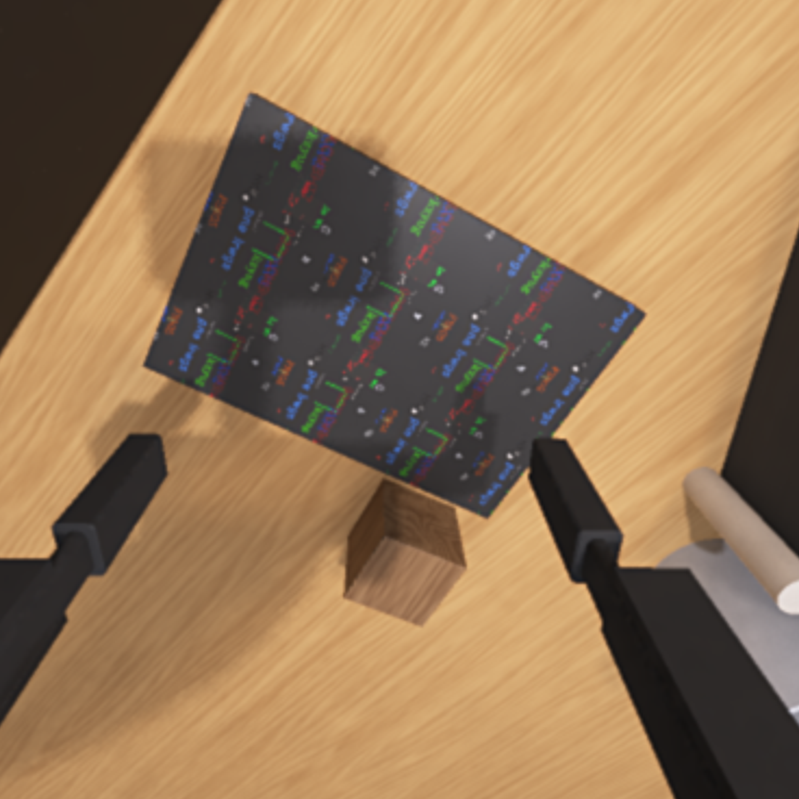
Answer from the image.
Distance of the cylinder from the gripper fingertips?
Roughly 206 millimeters.
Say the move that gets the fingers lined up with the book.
9 millimeters to the right, then 13 millimeters up.
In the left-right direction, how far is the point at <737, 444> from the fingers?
195 millimeters to the right.
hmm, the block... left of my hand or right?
Right.
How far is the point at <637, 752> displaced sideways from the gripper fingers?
198 millimeters to the right.
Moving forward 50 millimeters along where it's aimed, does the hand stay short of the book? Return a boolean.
True
